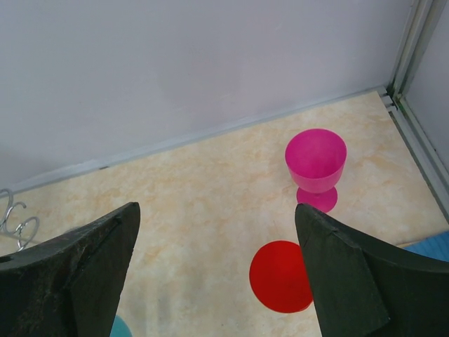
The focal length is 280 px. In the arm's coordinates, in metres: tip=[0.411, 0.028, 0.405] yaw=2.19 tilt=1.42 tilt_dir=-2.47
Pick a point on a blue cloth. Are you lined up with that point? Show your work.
Blue cloth: pixel (433, 247)
Spot straight below the gripper: (273, 277)
Gap right in the image ~ 0.232 m
Gap up in the image ~ 0.055 m
Image right, in the arm's axes = (cos(yaw), sin(yaw)) = (cos(2.19), sin(2.19)) = (-0.580, 0.814)
Image up, in the arm's axes = (-sin(yaw), cos(yaw)) = (-0.814, -0.580)
Move = gap right * image right + gap up * image up = 0.232 * (-0.580, 0.814) + 0.055 * (-0.814, -0.580) = (-0.179, 0.157) m
Target = tip + move = (0.411, 0.028) + (-0.179, 0.157) = (0.232, 0.185) m
Distance to move = sqrt((-0.179)**2 + 0.157**2) = 0.238 m
Lined up (within 0.02 m)? 0.238 >= 0.02, so no
